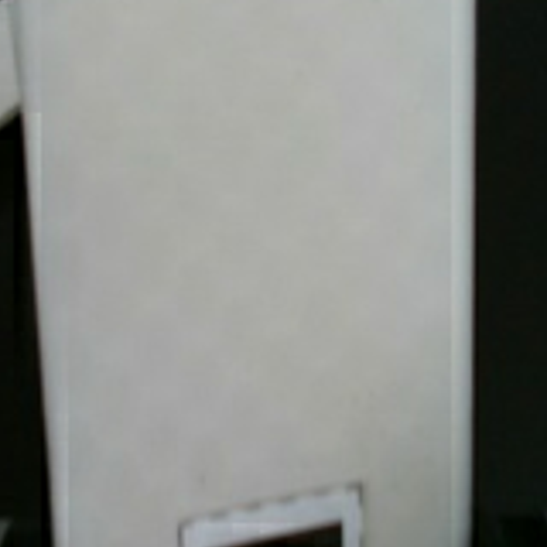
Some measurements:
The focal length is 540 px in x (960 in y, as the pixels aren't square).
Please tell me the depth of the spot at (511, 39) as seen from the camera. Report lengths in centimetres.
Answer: About 25.0 centimetres
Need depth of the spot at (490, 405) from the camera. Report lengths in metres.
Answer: About 0.267 metres
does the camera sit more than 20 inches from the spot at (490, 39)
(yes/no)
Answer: No
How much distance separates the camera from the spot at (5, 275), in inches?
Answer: About 8.6 inches
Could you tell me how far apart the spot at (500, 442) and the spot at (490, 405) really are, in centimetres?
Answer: About 1.2 centimetres
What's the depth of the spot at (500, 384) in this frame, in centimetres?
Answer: About 26.7 centimetres
